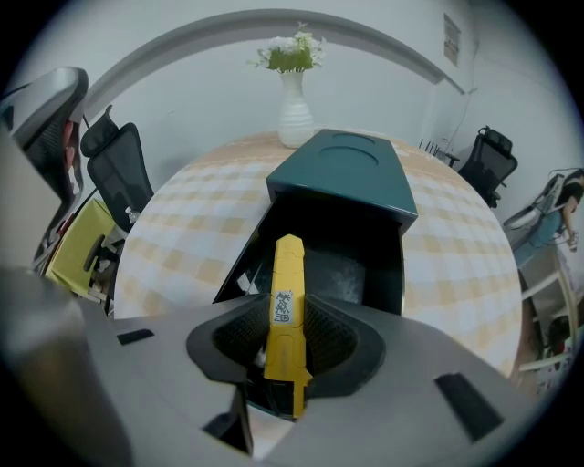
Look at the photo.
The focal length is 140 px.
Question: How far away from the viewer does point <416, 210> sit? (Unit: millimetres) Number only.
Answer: 95

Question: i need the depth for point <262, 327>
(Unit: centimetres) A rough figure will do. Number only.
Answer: 9

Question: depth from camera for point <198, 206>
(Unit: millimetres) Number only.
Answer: 229

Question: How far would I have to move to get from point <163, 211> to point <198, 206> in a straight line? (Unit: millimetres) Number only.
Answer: 104

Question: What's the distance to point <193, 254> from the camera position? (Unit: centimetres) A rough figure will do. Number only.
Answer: 16

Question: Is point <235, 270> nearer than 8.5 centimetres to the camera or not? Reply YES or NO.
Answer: NO

